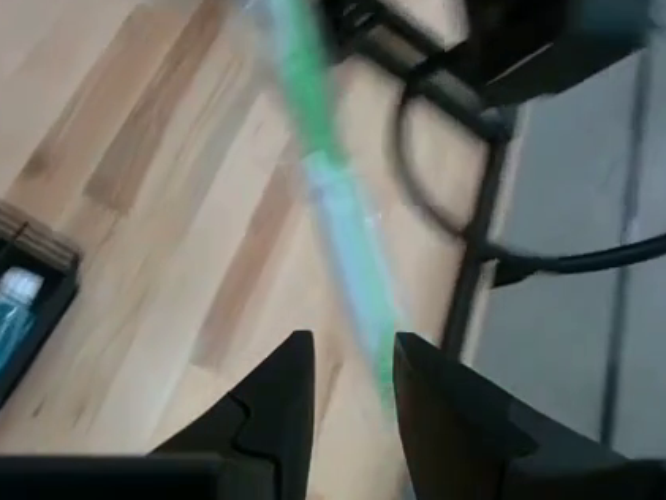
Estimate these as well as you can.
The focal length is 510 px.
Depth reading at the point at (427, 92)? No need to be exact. 0.6 m
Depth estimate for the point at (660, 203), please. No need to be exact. 2.5 m
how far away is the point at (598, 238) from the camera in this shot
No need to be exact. 2.2 m
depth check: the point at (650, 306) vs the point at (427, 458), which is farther the point at (650, 306)
